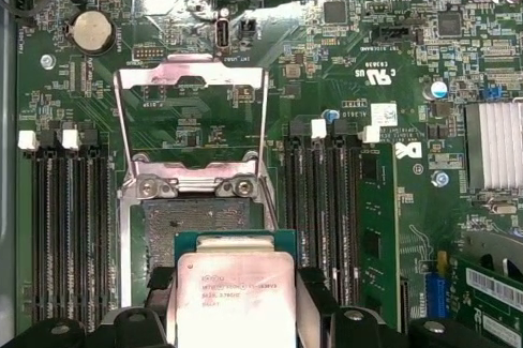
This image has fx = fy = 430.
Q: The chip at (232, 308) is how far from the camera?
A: 15.2 cm
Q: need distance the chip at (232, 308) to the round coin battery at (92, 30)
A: 14.3 cm
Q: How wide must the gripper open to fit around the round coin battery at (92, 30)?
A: 2.4 cm
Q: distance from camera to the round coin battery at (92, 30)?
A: 21.0 cm
